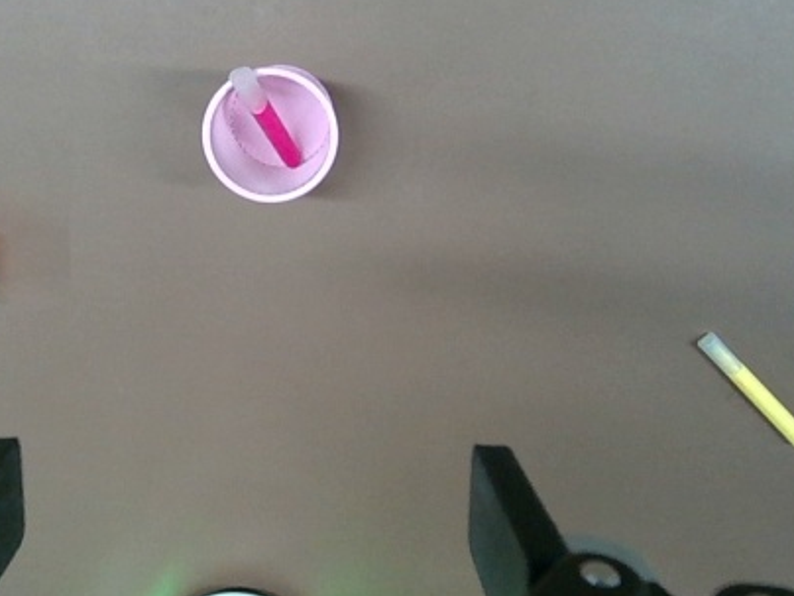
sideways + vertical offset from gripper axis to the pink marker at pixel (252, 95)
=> 0.017 m left, 0.103 m up
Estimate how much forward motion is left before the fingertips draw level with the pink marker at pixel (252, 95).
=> about 0.342 m
